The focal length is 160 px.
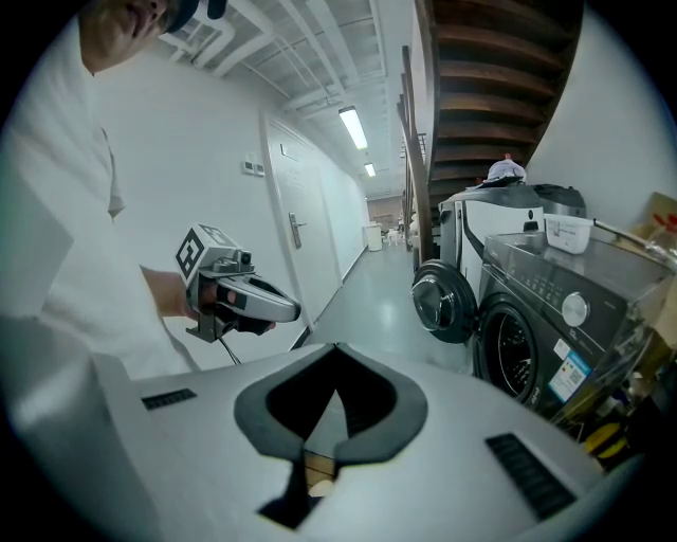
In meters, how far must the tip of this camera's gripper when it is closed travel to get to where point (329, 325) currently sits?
1.60

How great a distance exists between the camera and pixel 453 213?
3.113ft

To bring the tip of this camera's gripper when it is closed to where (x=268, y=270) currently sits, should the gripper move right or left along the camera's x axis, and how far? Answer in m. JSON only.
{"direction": "left", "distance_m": 0.508}

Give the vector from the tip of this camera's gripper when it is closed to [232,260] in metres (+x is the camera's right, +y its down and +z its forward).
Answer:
(-0.145, -0.062, 0.095)

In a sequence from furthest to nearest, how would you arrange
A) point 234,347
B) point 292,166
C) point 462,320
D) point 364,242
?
point 364,242
point 292,166
point 234,347
point 462,320

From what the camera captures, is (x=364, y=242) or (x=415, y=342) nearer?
(x=415, y=342)

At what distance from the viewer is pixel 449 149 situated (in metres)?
1.21

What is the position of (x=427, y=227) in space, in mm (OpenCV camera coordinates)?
(1078, -487, 1761)

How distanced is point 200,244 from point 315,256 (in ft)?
5.39

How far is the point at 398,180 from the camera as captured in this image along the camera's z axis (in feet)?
12.50

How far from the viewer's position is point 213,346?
2.053 ft

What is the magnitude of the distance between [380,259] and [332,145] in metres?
2.64

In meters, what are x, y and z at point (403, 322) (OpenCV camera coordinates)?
(0.627, 0.540, 1.444)

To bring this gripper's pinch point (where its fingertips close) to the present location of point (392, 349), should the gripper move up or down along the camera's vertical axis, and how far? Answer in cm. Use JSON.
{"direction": "down", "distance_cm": 60.5}

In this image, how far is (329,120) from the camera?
1.98 m

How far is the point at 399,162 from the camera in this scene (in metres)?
3.57

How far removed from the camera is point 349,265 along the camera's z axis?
305.6cm

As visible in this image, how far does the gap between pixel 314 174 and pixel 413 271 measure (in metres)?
2.16

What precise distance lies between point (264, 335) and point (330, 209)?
1962 mm

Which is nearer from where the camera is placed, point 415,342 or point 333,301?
point 415,342

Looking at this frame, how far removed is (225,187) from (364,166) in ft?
13.12

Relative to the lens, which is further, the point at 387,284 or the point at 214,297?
the point at 387,284

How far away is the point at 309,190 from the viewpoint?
69.73 inches

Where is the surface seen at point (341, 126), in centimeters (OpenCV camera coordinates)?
(3.2, -241.8, 221.1)

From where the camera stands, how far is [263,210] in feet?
3.57

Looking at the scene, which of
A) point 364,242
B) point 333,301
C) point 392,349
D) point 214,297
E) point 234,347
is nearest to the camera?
point 214,297

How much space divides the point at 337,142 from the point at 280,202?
99.99 inches
